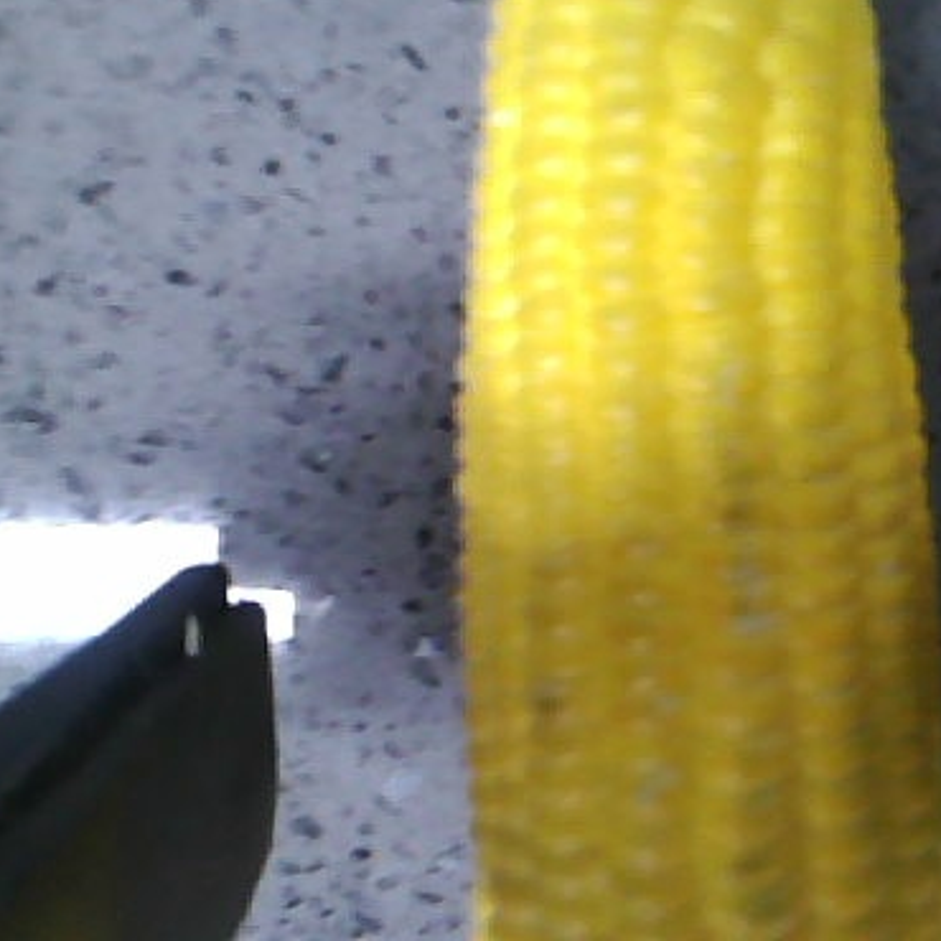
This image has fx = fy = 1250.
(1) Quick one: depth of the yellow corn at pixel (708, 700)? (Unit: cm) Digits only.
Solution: 10.8
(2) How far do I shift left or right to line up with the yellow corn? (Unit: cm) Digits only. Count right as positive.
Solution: 0.5
